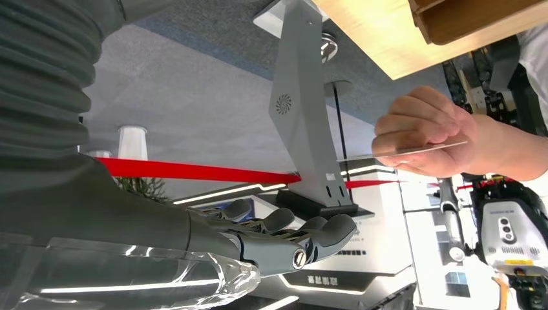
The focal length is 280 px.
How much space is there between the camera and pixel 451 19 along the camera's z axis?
0.21 meters

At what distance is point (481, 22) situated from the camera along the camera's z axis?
19.5cm

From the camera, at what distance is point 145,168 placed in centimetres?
79.0

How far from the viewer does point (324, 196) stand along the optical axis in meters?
1.07

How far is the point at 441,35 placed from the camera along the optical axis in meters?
0.21

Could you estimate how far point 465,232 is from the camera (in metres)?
1.66

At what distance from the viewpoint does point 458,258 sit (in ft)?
5.38
